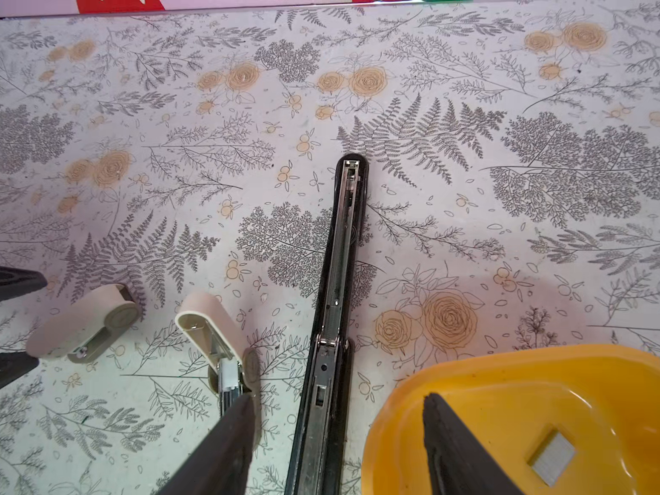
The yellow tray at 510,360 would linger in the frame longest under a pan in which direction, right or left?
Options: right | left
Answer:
right
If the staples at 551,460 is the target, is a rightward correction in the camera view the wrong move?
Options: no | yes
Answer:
no
